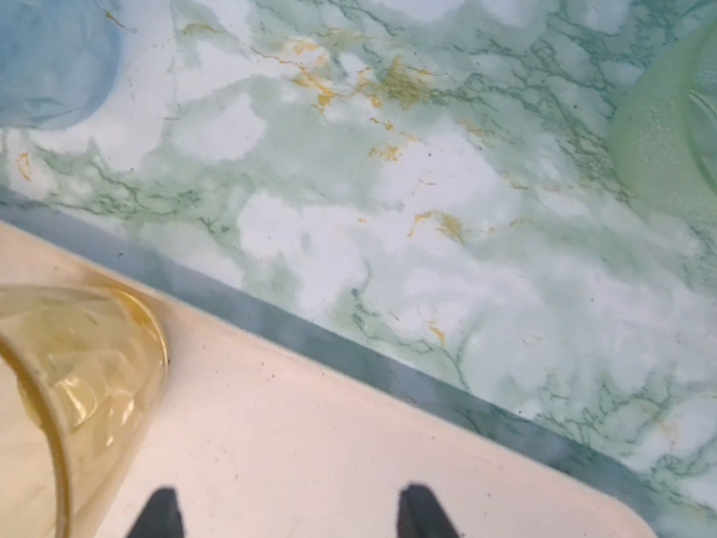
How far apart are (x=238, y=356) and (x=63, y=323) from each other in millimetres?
116

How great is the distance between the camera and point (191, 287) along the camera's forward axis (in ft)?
0.91

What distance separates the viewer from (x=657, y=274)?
295mm

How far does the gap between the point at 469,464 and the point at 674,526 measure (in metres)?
0.08

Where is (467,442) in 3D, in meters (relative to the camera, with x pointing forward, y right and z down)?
(0.279, 0.041, 0.061)

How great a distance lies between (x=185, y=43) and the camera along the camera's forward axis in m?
0.27

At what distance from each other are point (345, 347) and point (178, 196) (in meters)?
0.09

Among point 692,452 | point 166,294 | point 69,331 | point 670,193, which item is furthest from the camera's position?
point 692,452

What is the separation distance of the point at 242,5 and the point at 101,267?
12.4 centimetres

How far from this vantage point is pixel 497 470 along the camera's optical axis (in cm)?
28.7

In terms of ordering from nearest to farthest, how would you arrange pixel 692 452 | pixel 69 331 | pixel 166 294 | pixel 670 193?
pixel 69 331 < pixel 670 193 < pixel 166 294 < pixel 692 452

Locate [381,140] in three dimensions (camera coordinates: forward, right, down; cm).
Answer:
(28.1, 1.0, -5.4)

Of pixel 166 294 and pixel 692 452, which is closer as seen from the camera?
pixel 166 294

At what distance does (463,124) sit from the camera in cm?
28.4

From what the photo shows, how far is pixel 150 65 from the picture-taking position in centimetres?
27.0

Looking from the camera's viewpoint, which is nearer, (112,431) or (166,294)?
(112,431)

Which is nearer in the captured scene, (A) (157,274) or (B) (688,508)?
(A) (157,274)

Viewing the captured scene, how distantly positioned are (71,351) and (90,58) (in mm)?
120

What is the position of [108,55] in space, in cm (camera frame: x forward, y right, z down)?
(25.3, -10.6, -8.5)

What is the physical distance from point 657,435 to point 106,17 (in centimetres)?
28.6

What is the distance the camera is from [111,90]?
269mm

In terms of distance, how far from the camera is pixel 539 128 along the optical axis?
0.943ft

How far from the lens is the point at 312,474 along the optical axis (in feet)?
0.92
